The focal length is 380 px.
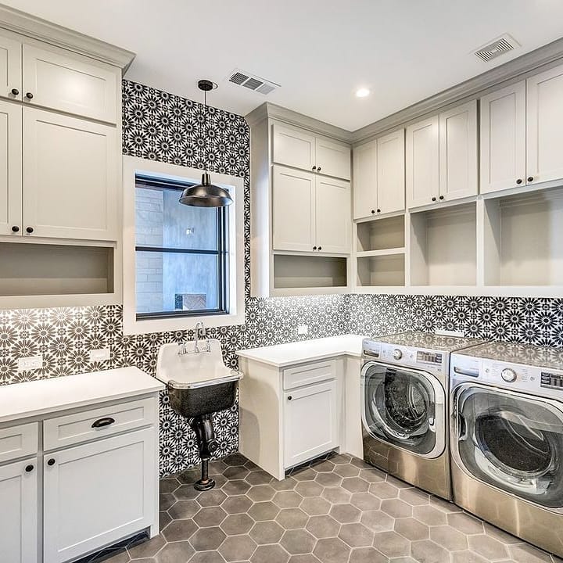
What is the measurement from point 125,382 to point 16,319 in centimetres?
76

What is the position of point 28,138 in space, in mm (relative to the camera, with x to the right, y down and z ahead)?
(-1388, -783, 2062)

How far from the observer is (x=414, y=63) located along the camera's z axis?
8.21ft

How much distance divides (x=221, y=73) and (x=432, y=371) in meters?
2.51

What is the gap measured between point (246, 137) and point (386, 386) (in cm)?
240

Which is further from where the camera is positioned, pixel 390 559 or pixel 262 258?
pixel 262 258

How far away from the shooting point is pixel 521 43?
2287 mm

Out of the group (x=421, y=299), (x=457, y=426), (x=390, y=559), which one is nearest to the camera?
(x=390, y=559)

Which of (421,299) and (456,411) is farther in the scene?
(421,299)

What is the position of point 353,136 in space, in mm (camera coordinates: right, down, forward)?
(700, -1419, 3678)

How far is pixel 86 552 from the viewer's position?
198 centimetres

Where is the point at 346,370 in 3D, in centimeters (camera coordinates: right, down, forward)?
(56, 77, 326)

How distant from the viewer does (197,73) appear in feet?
8.51

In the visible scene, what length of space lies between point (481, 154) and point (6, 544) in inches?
142

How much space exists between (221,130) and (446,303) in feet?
8.03

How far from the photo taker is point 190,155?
118 inches

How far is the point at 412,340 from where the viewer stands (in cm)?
297

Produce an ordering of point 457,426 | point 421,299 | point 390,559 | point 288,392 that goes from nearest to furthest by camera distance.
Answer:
1. point 390,559
2. point 457,426
3. point 288,392
4. point 421,299

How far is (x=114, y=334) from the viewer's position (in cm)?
263

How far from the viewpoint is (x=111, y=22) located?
6.76 feet

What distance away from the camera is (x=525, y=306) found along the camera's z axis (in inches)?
110

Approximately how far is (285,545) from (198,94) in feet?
10.2

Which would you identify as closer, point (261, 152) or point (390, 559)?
point (390, 559)
